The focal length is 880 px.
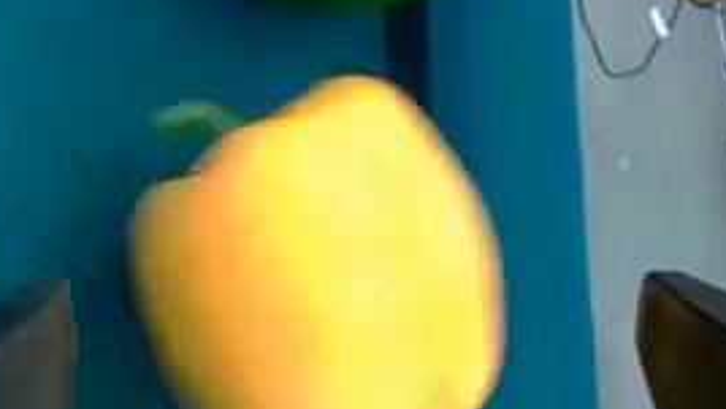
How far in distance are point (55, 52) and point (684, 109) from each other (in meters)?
2.273

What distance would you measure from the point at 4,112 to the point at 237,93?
6.9cm

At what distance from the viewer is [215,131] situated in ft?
0.790

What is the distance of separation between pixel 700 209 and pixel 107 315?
7.419 feet

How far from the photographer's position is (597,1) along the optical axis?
2084 millimetres

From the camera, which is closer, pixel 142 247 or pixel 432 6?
pixel 142 247

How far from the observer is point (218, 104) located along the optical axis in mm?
243

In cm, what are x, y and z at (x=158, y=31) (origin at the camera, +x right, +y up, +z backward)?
(-5.6, 4.7, -23.3)

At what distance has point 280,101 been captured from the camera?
0.849 feet

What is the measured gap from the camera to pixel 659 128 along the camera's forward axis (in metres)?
2.197

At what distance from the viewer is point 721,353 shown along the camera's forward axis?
9.3 centimetres

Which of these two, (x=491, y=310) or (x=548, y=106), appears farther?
(x=548, y=106)

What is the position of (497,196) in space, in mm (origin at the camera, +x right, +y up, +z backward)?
(38, 3, -257)

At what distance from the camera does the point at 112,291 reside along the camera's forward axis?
214mm

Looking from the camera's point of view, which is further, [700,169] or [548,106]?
[700,169]

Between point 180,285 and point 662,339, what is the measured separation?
0.100 metres

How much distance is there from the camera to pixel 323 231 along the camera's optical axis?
0.176 metres
